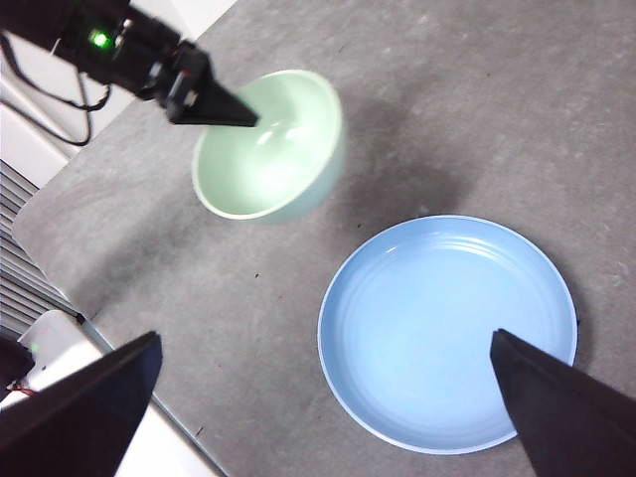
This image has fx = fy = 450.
<question>Is the gripper to the right or left of the green bowl at (270,171) in the image?</question>
<answer>Right.</answer>
<question>To get the blue plate at (415,303) over to the green bowl at (270,171), would it have to go right or left in the image?</question>
<answer>Left.</answer>
<question>Picture-wise, does getting the green bowl at (270,171) to the blue plate at (415,303) require moving it down or up?</question>
<answer>Down.</answer>
